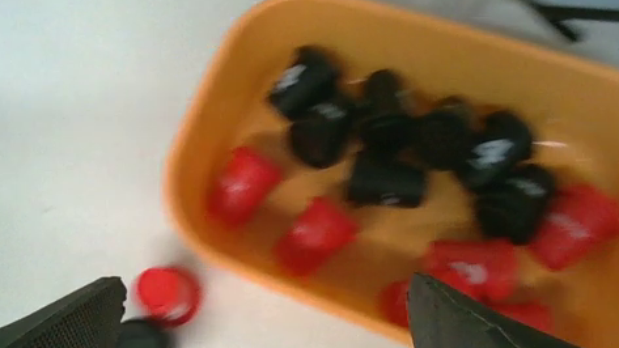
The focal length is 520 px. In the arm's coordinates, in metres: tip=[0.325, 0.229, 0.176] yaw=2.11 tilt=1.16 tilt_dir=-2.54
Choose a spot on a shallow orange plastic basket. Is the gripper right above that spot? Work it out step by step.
Shallow orange plastic basket: pixel (606, 128)
Where the gripper would land: (300, 333)
Error right in the image: about 0.172 m
Error up in the image: about 0.102 m
Image right, in the arm's axes = (cos(yaw), sin(yaw)) = (cos(2.11), sin(2.11)) = (-0.513, 0.858)
Image up, in the arm's axes = (-sin(yaw), cos(yaw)) = (-0.858, -0.513)
Move = error right * image right + error up * image up = 0.172 * (-0.513, 0.858) + 0.102 * (-0.858, -0.513) = (-0.176, 0.095) m
Goal = tip + move = (0.325, 0.229) + (-0.176, 0.095) = (0.149, 0.324) m
Length of the move = sqrt((-0.176)^2 + 0.095^2) = 0.200 m
Lined up (within 0.02 m)? 0.200 >= 0.02, so no
